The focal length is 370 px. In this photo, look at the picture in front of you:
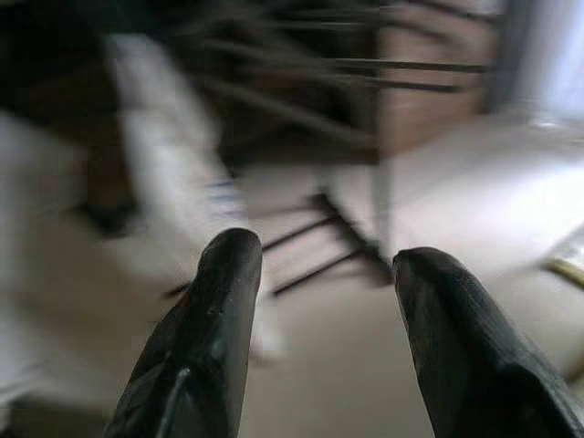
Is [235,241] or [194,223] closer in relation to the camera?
[235,241]

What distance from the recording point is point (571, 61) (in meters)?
0.95

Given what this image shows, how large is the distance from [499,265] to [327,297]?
39.8cm

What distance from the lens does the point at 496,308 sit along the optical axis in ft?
0.22

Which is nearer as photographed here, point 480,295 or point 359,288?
point 480,295

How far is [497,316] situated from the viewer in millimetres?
65

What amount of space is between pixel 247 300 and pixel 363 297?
788 mm

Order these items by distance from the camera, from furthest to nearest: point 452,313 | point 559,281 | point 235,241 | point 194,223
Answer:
point 559,281
point 194,223
point 235,241
point 452,313

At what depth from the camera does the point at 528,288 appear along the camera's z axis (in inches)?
31.56

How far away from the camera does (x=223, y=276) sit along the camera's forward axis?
0.239ft

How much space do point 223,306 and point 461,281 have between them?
0.05 meters

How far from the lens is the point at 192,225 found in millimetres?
376

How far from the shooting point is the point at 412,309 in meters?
0.09

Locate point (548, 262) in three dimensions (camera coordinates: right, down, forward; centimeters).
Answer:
(57.0, 9.8, 81.8)

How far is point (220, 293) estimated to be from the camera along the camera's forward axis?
6.7cm

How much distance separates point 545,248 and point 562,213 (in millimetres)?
116

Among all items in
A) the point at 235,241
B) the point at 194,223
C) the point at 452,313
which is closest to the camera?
the point at 452,313

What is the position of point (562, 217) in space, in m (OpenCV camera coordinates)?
(0.639, -0.002, 0.870)

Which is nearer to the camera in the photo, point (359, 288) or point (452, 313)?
point (452, 313)

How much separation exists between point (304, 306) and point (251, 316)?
0.78 meters

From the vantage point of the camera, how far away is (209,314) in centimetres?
6.2

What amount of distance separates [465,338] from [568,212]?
3.375 ft

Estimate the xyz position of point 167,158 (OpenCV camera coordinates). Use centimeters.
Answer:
(-13.3, -6.3, 38.5)
